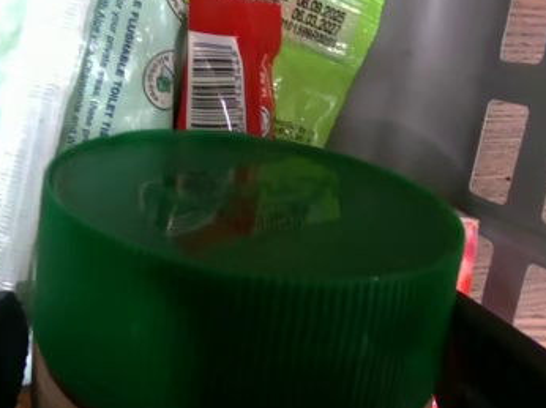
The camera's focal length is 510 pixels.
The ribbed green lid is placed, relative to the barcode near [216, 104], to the right in this shot.
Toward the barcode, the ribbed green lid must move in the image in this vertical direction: up.
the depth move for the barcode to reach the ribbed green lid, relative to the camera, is closer
